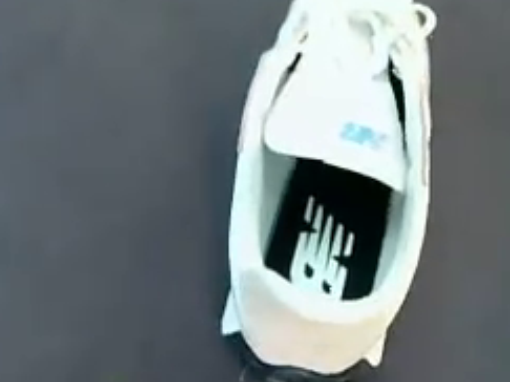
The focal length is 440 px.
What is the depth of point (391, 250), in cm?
20.7
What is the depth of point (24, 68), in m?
0.308
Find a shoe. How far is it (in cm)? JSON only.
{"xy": [330, 204], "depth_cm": 24.3}
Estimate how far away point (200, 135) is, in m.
0.291
